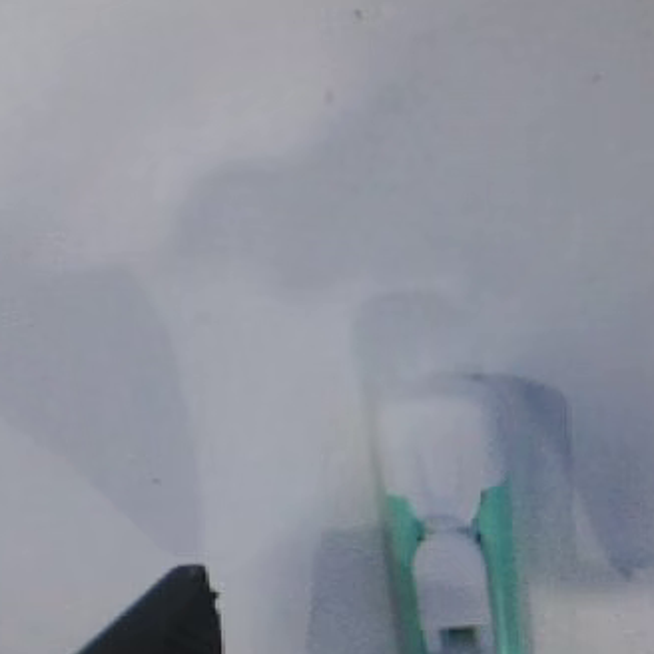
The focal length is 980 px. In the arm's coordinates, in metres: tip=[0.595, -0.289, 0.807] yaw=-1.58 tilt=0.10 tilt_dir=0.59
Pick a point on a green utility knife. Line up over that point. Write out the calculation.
Green utility knife: pixel (459, 641)
Going straight down, the gripper lands at: (442, 589)
Offset right in the picture: about 0.002 m
Offset up in the picture: about -0.008 m
Picture right, in the arm's axes = (cos(yaw), sin(yaw)) = (cos(-1.58), sin(-1.58)) = (-0.009, -1.000)
Picture up, in the arm's axes = (-sin(yaw), cos(yaw)) = (1.000, -0.009)
Move = offset right * picture right + offset up * picture up = 0.002 * (-0.009, -1.000) + (-0.008) * (1.000, -0.009) = (-0.008, -0.002) m
Goal = tip + move = (0.595, -0.289) + (-0.008, -0.002) = (0.587, -0.291) m
Length of the move = sqrt((-0.008)^2 + (-0.002)^2) = 0.008 m
Lined up already (within 0.02 m)? 0.008 < 0.02, so yes
